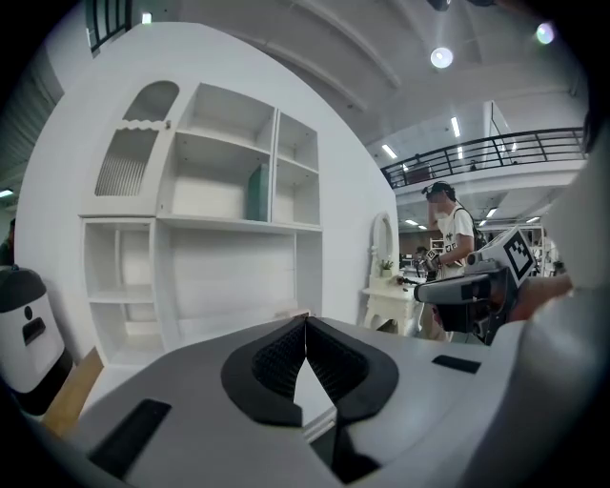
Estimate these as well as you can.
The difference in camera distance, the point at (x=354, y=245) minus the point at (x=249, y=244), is 51.2 cm.
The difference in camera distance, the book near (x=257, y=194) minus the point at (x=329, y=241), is -50.0 cm.
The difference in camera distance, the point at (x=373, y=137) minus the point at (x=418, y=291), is 335.9 cm.
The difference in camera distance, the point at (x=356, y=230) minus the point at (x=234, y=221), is 84.8 cm.
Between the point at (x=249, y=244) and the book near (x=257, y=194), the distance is 31.5 cm.
